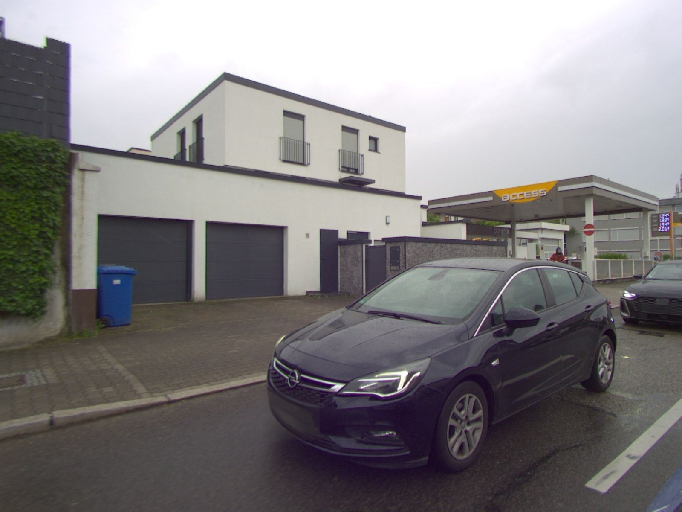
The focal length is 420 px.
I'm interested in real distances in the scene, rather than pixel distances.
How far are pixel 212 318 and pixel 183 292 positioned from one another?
3090 mm

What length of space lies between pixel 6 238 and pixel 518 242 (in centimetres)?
3871

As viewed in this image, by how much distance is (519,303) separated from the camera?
13.7 ft

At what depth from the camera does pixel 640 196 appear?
2418cm

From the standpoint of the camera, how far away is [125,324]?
25.8ft

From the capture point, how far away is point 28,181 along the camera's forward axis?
21.4ft

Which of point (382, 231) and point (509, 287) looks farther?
point (382, 231)

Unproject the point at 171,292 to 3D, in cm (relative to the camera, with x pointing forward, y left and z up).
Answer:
(1127, 440, -90)

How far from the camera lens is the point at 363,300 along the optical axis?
4.42m

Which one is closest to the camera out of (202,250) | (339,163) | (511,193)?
(202,250)

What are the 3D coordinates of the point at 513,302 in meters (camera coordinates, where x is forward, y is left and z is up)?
(4.25, -1.76, -0.45)

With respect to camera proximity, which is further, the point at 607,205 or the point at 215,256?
the point at 607,205

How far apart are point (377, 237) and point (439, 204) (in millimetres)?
13544

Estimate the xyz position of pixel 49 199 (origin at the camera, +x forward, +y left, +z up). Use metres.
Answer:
(6.67, 4.46, 0.83)

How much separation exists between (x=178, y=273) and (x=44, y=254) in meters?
4.76

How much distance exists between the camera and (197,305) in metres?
10.4

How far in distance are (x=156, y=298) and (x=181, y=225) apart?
6.32 ft

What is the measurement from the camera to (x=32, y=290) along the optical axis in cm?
654

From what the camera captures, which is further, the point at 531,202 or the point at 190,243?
the point at 531,202

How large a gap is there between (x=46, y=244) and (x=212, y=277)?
5267mm

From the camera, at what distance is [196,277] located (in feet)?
37.4

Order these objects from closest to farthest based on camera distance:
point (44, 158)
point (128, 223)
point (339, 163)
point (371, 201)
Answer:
1. point (44, 158)
2. point (128, 223)
3. point (371, 201)
4. point (339, 163)

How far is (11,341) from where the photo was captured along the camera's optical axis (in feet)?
21.8
